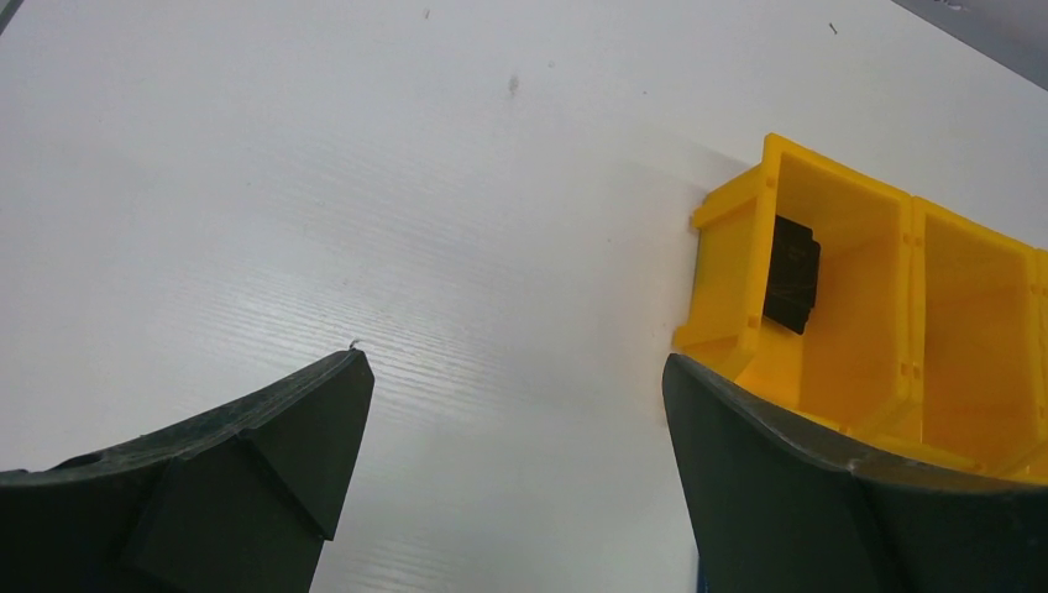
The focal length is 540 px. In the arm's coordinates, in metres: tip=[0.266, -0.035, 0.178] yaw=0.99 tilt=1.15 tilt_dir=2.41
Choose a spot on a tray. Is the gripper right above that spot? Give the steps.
Tray: pixel (865, 310)
Where the gripper would land: (435, 397)
Gap right in the picture ≈ 0.270 m
Gap up in the picture ≈ 0.059 m
Picture right, in the arm's axes = (cos(yaw), sin(yaw)) = (cos(0.99), sin(0.99)) = (0.549, 0.836)
Picture up, in the arm's axes = (-sin(yaw), cos(yaw)) = (-0.836, 0.549)
Move = gap right × picture right + gap up × picture up = 0.270 × (0.549, 0.836) + 0.059 × (-0.836, 0.549) = (0.099, 0.258) m
Target = tip + move = (0.266, -0.035) + (0.099, 0.258) = (0.365, 0.223) m
Distance to move = √(0.099² + 0.258²) = 0.276 m
Lined up (within 0.02 m)? 0.276 ≥ 0.02, so no
